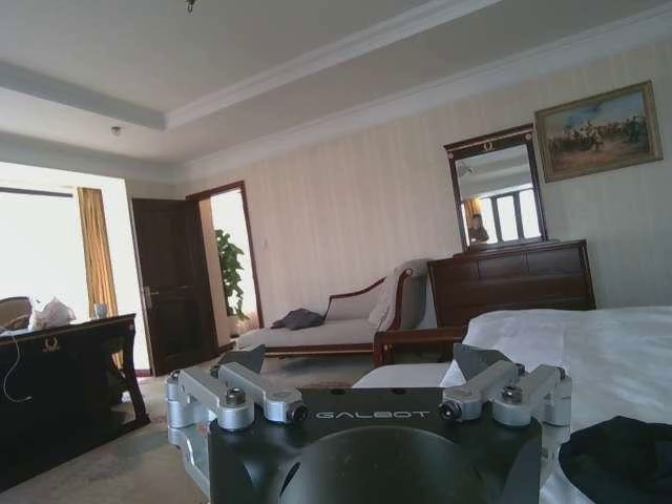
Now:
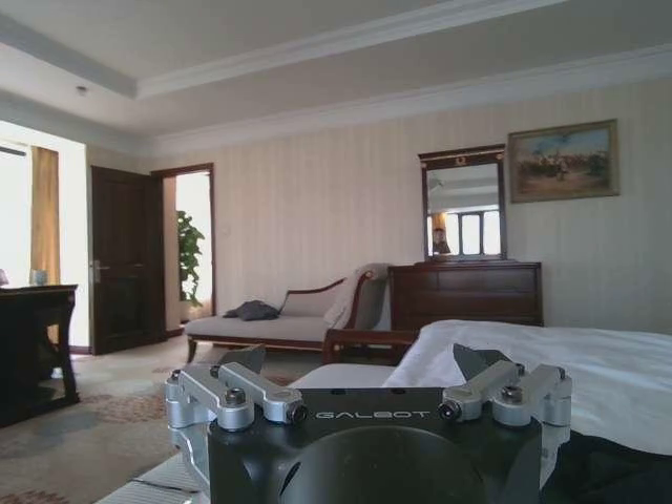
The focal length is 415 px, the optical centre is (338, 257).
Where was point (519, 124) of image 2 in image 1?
[545, 101]
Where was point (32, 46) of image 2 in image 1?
[70, 98]
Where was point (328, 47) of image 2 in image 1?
[342, 54]
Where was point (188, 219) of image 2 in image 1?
[226, 237]
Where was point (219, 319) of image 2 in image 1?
[268, 331]
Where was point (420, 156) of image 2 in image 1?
[446, 147]
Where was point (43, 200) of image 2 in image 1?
[93, 236]
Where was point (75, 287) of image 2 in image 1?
[133, 315]
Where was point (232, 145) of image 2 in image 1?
[260, 161]
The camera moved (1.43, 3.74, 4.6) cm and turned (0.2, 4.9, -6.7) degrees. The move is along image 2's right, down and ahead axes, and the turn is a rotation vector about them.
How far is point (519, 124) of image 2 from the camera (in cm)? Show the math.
Match in image 1: (545, 101)
Lens distortion: small
Corrected for the turn = (545, 101) rotated by (-0.2, -4.9, 6.7) degrees = (518, 131)
Disparity in y = 131 - 124 = 7 px, too small to triangulate
Depth by eye ~ 350.5 cm
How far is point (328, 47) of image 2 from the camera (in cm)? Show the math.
Match in image 1: (342, 54)
Lens distortion: small
Corrected for the turn = (342, 54) rotated by (-0.2, -4.9, 6.7) degrees = (330, 55)
Disparity in y = 55 - 47 = 8 px, too small to triangulate
Depth by eye ~ 305.2 cm
